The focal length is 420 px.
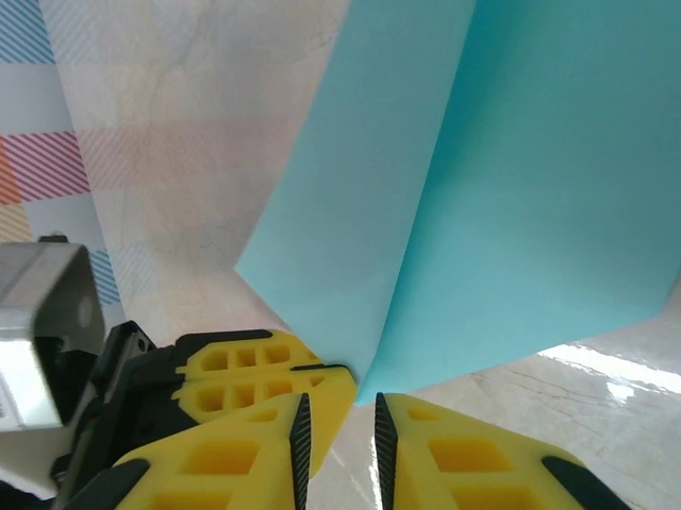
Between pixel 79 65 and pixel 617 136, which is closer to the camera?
pixel 617 136

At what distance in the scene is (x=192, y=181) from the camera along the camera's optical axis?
29.3cm

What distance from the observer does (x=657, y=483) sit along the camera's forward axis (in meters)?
0.112

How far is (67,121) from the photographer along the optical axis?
1.871 feet

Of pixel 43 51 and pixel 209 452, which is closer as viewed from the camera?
pixel 209 452

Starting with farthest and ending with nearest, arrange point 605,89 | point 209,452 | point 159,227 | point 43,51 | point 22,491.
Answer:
point 43,51 → point 159,227 → point 22,491 → point 605,89 → point 209,452

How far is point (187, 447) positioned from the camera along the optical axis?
6.6 centimetres

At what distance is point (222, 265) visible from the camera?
291 millimetres

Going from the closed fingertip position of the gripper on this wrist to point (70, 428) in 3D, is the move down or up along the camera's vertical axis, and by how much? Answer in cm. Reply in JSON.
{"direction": "down", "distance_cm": 2.7}

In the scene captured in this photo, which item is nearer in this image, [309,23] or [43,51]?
[309,23]

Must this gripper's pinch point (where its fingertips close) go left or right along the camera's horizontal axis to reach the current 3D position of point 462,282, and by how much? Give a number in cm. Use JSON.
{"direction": "right", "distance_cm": 4.2}

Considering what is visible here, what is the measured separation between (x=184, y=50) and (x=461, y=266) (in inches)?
8.42

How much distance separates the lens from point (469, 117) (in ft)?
0.407

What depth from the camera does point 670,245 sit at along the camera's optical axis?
0.313ft

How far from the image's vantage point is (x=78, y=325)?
0.129 metres

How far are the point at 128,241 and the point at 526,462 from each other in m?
0.500

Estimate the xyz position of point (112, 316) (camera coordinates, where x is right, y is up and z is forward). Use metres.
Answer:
(-0.344, -0.092, 0.640)

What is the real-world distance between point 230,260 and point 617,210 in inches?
8.93

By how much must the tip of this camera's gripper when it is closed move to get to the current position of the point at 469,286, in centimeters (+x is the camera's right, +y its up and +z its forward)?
(4.4, 2.5, 4.8)

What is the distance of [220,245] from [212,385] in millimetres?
148

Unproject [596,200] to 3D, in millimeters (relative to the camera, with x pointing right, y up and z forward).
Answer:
(66, 14, 105)

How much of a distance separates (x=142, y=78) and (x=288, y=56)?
0.623 ft

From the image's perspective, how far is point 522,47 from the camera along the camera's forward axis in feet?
0.353

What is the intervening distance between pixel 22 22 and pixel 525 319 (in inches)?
26.72

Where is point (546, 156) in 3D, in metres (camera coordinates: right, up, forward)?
(0.056, 0.027, 0.111)

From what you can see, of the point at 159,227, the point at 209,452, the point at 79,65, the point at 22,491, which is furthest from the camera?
the point at 79,65

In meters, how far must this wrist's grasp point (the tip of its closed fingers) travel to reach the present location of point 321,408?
0.062
